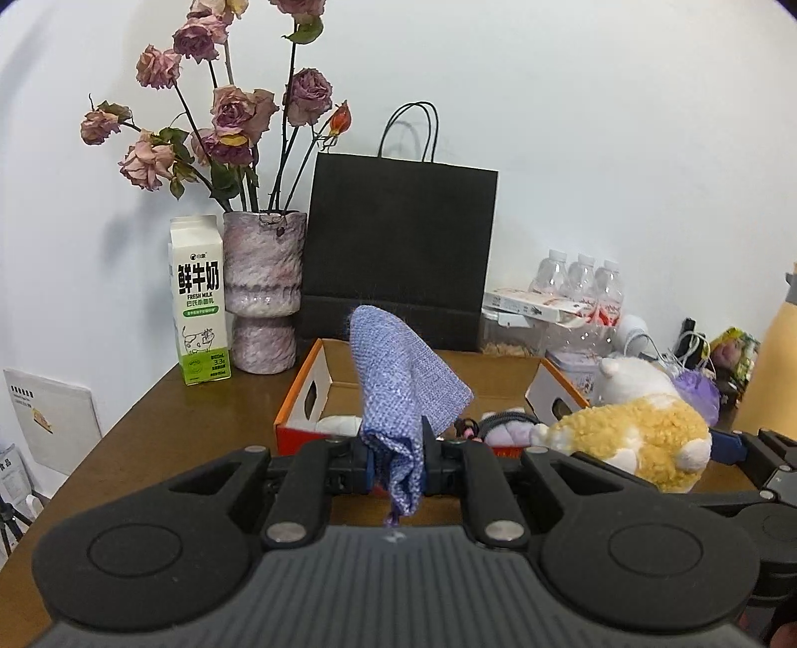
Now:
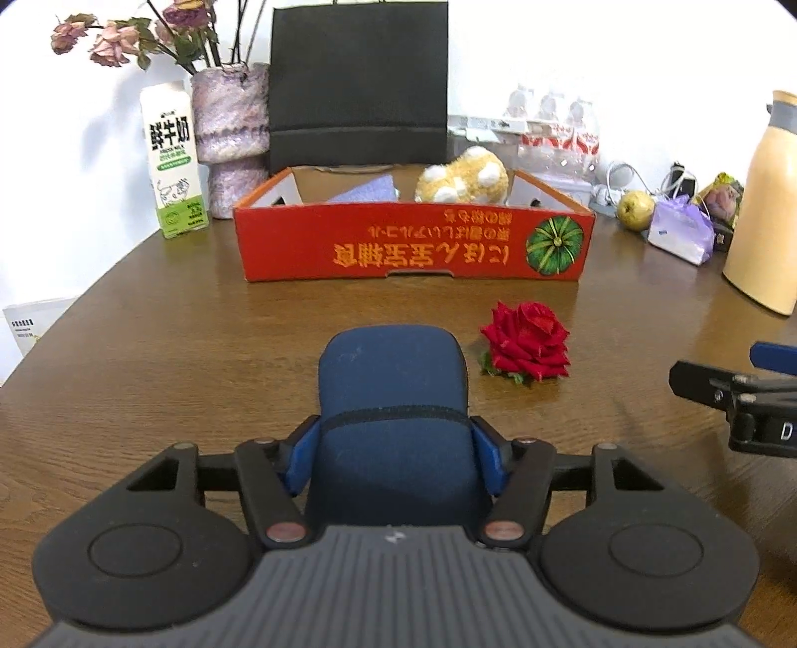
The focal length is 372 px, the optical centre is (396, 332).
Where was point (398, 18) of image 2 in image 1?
[445, 187]
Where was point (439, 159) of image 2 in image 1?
[469, 346]
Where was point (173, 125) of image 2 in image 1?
[203, 270]
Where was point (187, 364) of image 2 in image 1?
hidden
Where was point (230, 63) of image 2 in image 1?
[268, 210]
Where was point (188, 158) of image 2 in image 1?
[216, 308]
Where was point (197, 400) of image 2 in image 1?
hidden
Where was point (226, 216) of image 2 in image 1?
[249, 370]
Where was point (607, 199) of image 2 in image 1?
hidden
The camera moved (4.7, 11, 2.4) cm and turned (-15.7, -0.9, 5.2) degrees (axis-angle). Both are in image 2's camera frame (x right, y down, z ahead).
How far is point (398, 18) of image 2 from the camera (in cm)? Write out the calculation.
Same point in image 1: (445, 187)
Lens distortion: too large to triangulate
Depth by eye: about 37.3 cm
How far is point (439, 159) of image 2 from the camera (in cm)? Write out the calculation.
Same point in image 1: (469, 346)
Lens distortion: too large to triangulate
Depth by eye: about 48.9 cm
